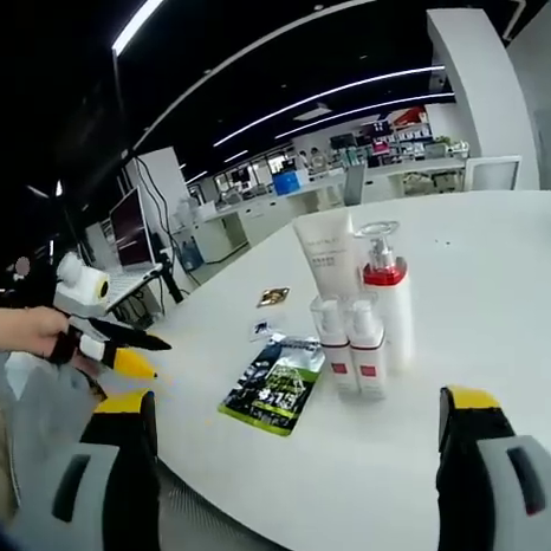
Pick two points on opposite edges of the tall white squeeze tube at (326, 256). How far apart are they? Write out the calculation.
Physical span: about 4.7 cm
Opposite edges: (307, 260), (354, 251)
Apparent span = sqrt((354 - 307)^2 + (260 - 251)^2) = 48 px
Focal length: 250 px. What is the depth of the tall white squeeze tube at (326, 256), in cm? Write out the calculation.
Depth = focal length * physical span / apparent span = 250 * 4.7 / 48 = 24.5 cm
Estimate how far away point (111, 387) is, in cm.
39.1
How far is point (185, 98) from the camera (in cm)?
260.0
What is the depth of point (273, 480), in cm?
18.2
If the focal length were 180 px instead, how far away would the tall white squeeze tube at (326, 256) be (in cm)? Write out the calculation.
Depth = focal length * physical span / apparent span = 180 * 4.7 / 48 = 17.6 cm
